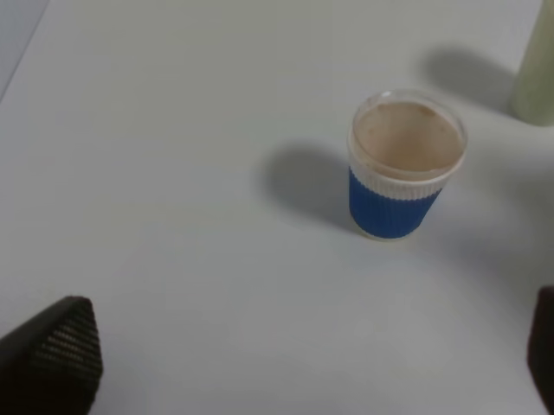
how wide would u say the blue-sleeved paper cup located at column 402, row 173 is roughly 69 mm
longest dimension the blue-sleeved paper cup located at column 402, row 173 roughly 106 mm
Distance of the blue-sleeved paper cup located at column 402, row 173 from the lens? roughly 327 mm
